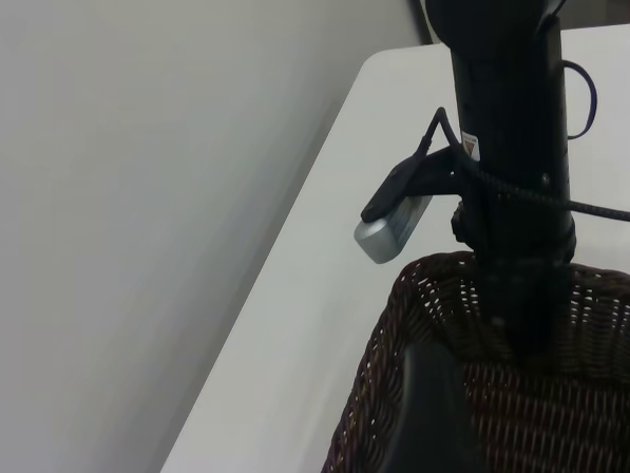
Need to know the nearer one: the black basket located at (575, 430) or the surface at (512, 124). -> The surface at (512, 124)
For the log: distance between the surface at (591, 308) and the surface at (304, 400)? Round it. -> About 31 cm
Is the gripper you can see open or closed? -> It's hard to tell, because the ends of the dark parts in view are blurry and in shadow.
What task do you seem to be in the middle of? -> It looks like a robot arm is reaching into a woven basket, perhaps to pick something up or put something in.
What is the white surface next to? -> A plain grey wall
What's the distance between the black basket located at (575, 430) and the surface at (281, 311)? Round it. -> About 35 cm
